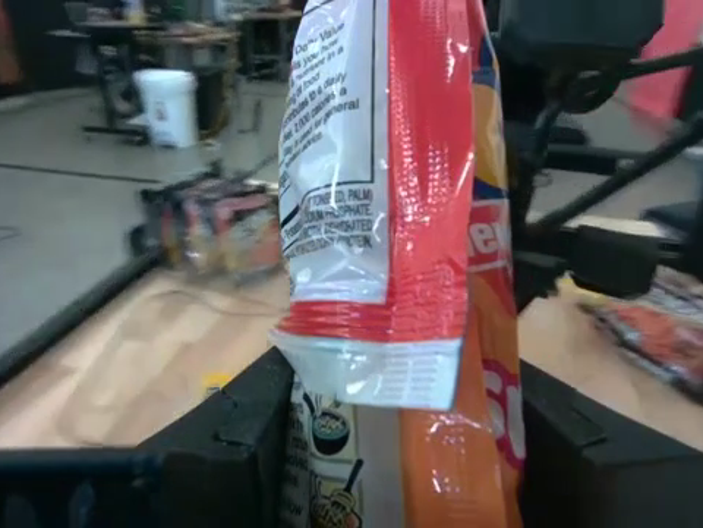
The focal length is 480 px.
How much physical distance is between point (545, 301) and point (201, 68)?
14.962ft

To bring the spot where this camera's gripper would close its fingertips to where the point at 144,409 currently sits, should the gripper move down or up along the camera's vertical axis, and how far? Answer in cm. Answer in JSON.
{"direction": "down", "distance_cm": 11.2}

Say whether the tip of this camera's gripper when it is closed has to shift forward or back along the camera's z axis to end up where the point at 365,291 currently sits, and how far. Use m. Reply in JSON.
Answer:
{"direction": "back", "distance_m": 0.036}

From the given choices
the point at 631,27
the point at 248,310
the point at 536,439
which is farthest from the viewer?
the point at 248,310

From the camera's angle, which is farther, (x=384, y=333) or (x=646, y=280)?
(x=646, y=280)

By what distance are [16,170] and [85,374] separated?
3.93 meters

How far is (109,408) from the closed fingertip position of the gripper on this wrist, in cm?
40.3

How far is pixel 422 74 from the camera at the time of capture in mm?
76

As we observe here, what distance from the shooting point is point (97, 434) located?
39.6 centimetres

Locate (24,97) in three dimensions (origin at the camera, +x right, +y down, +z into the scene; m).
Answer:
(-3.349, -1.701, 4.744)

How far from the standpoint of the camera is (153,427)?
406 mm

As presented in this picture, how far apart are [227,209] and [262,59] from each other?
5234mm

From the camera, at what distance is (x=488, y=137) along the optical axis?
0.250 ft

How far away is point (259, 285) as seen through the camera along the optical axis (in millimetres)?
614

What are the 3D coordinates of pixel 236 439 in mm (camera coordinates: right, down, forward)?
(-15, 22, 59)

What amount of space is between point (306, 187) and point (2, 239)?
316.1cm

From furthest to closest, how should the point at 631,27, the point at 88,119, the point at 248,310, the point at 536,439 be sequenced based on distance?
the point at 88,119 → the point at 248,310 → the point at 631,27 → the point at 536,439

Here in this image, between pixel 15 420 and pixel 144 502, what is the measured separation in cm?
48.1

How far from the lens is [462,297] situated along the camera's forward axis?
6.9 centimetres

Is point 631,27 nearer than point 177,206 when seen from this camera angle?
Yes

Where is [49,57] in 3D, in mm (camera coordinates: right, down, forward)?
(-2991, -2034, 4594)

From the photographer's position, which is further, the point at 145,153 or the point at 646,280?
the point at 145,153

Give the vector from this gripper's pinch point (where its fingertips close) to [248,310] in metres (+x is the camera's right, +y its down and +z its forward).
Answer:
(-0.131, 0.035, 0.454)

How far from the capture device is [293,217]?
0.08 meters

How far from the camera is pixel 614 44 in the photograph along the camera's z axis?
186 millimetres

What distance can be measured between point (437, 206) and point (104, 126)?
4887 millimetres

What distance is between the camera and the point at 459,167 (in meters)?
0.07
